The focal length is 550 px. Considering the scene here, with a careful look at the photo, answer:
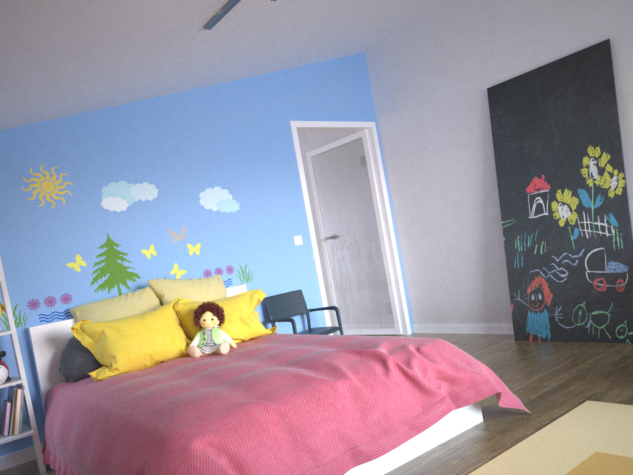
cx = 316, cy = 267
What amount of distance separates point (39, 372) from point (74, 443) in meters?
1.02

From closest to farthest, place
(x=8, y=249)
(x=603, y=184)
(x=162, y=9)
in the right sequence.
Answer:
(x=162, y=9) < (x=8, y=249) < (x=603, y=184)

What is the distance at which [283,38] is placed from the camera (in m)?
3.77

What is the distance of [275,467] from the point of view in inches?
74.4

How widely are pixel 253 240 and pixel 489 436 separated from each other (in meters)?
2.57

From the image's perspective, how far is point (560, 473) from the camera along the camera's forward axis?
1987 mm

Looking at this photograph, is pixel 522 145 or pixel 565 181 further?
pixel 522 145

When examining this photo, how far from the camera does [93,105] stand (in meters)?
3.66

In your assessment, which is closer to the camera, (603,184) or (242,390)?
(242,390)

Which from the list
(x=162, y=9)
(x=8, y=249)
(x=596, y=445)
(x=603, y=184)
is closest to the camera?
(x=596, y=445)

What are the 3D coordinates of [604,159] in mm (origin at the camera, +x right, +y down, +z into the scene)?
(1944, -726, 3690)

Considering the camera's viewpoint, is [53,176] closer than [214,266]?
Yes

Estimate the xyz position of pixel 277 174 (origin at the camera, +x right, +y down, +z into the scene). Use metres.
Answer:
(-0.33, -0.80, 4.66)

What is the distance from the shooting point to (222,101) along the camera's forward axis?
440cm

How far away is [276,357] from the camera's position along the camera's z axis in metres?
2.75

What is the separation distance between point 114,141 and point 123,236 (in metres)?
0.67

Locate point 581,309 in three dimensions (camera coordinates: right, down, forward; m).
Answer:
(1.88, 0.30, 3.88)

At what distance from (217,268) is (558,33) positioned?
3.03 m

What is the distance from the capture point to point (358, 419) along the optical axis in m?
2.17

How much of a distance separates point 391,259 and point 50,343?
3187 millimetres

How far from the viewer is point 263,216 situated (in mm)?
4537

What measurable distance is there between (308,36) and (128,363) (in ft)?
8.46

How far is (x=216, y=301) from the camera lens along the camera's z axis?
11.7 ft
